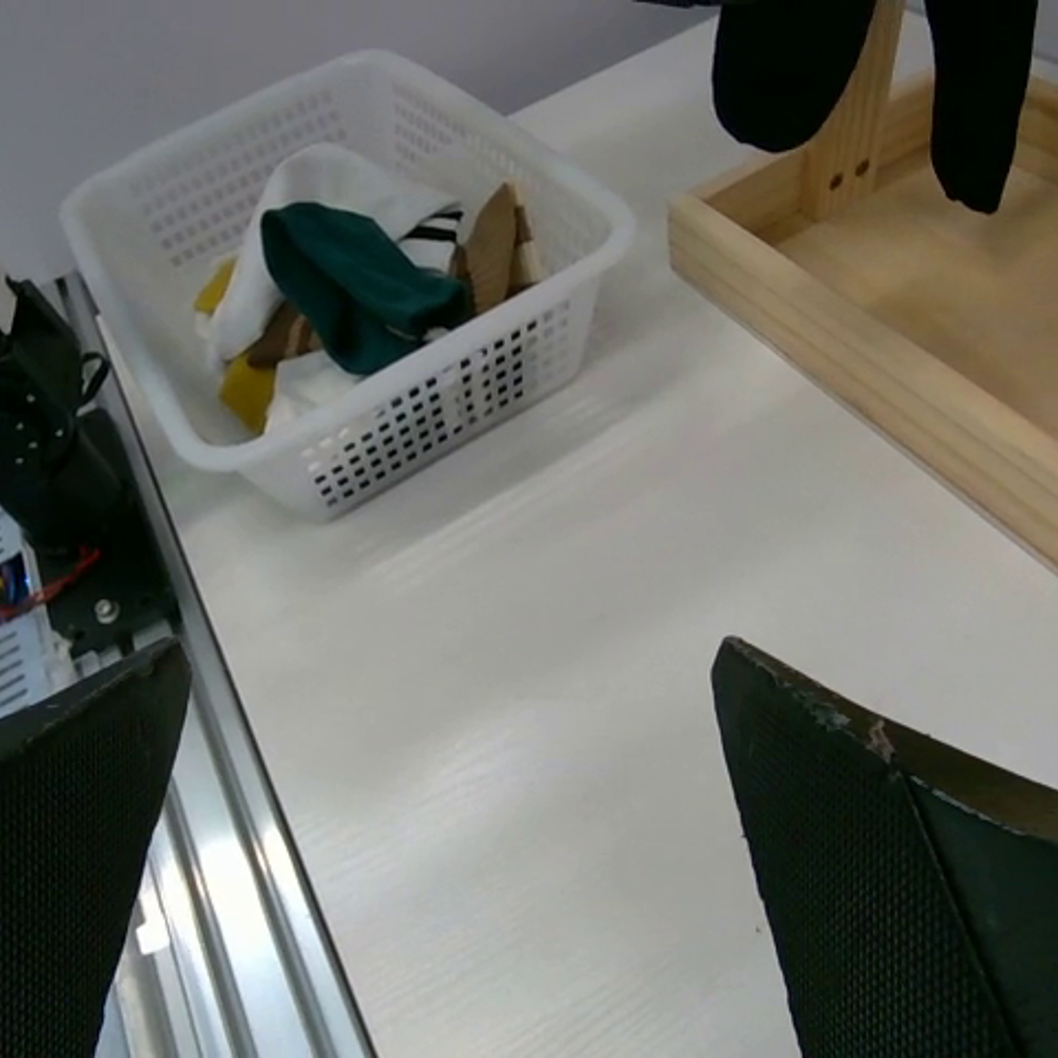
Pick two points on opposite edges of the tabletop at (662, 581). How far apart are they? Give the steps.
True size ~ 35.8 cm
Edge pixels: (286, 818), (886, 441)
Size in pixels = sqrt((886 - 286)**2 + (818 - 441)**2) = 709 px
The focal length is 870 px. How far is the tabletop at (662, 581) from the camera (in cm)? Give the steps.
Distance = focal length * true size / size in pixels = 870 * 35.8 / 709 = 43.9 cm
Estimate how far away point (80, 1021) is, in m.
0.107
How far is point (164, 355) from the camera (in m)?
0.498
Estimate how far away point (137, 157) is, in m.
0.603
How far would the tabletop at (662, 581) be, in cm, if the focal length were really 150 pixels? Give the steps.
Distance = focal length * true size / size in pixels = 150 * 35.8 / 709 = 7.6 cm
